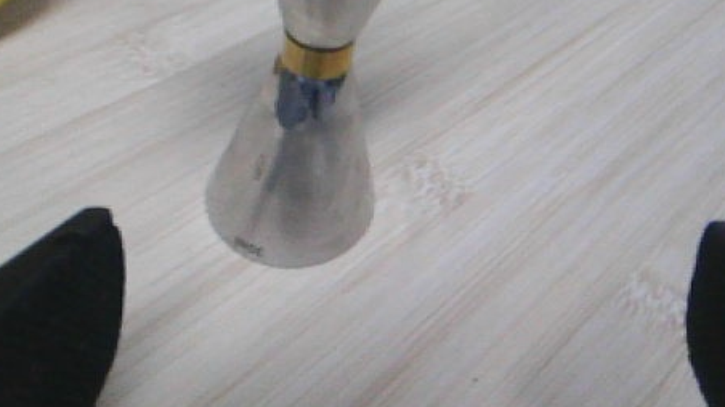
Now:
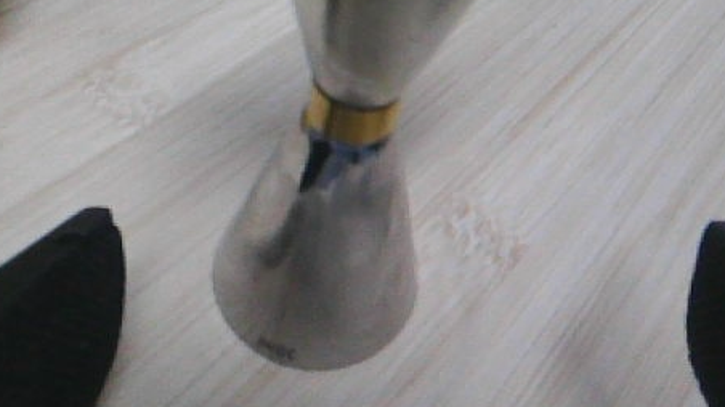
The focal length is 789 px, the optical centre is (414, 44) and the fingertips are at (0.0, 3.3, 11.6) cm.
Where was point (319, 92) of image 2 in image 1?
[289, 37]
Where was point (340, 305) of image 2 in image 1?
[301, 212]
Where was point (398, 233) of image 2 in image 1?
[354, 161]
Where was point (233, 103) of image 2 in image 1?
[241, 66]
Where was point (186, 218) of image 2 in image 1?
[190, 148]
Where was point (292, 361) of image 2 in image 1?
[260, 258]
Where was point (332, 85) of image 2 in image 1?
[297, 31]
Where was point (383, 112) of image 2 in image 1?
[339, 53]
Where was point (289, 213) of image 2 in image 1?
[264, 135]
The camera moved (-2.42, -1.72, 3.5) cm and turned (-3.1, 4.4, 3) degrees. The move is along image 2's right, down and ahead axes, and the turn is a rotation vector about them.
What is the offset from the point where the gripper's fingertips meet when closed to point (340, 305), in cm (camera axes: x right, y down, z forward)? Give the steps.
In image 1: (301, 212)
Lens distortion: small
Without the rotation = (301, 212) rotated by (3.1, -4.4, -3) degrees = (248, 177)
Disparity in y = 177 - 305 = -128 px
Pixels from centre = 177 - 44 = 133 px
Depth = (focal length × move down - pixels from centre × move ahead) / disparity = (789 × (-1.72) - 133 × 3.5) / (-128) = (-1357.08 - 465.5) / (-128) = -1822.58 / (-128) = 14.2 cm
Right of the camera = (x - centre x) × depth / focal length = (340 - 414) × 14.2 / 789 = -1.3 cm
Down from the camera = (y - centre y) × depth / focal length = (305 - 44) × 14.2 / 789 = 4.7 cm
Offset = (right, down, depth) - fingertips = (-1.3, 4.7, 14.2) - (0.0, 3.3, 11.6) = (-1.3, 1.4, 2.6) cm
Would closing now pinch that exact spot? no
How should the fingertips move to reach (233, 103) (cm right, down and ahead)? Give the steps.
In image 1: (241, 66)
Lens distortion: small
Without the rotation = (241, 66) rotated by (3.1, -4.4, -3) degrees = (177, 34)
Disparity in y = 34 - 103 = -69 px
Pixels from centre = 34 - 44 = -10 px
Depth = (focal length × move down - pixels from centre × move ahead) / disparity = (789 × (-1.72) - (-10) × 3.5) / (-69) = (-1357.08 - (-35)) / (-69) = -1322.08 / (-69) = 19.2 cm
Right of the camera = (x - centre x) × depth / focal length = (233 - 414) × 19.2 / 789 = -4.4 cm
Down from the camera = (y - centre y) × depth / focal length = (103 - 44) × 19.2 / 789 = 1.4 cm
Offset = (right, down, depth) - fingertips = (-4.4, 1.4, 19.2) - (0.0, 3.3, 11.6) = (-4.4, -1.9, 7.6) cm
Would closing now pinch that exact spot? no
